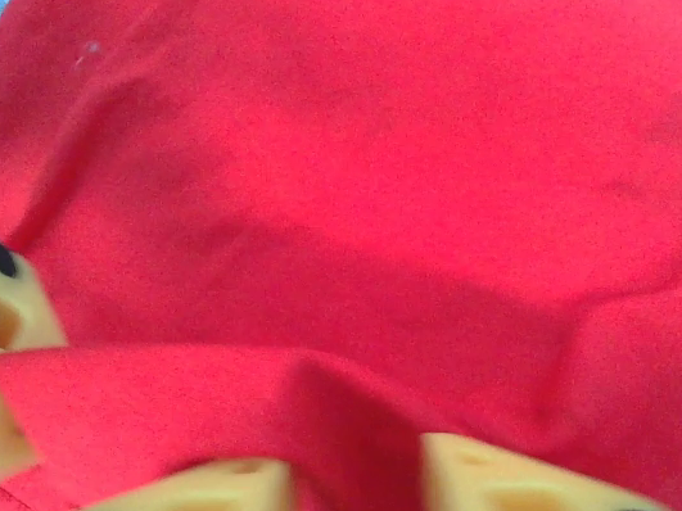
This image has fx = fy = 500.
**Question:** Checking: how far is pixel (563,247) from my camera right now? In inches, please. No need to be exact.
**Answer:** 7

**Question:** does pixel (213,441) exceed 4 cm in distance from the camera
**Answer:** yes

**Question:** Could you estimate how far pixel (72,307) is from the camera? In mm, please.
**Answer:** 202

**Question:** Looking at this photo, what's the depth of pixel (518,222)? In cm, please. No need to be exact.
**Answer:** 18

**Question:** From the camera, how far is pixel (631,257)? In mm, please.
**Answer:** 166

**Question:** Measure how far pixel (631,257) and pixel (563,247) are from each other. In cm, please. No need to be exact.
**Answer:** 2

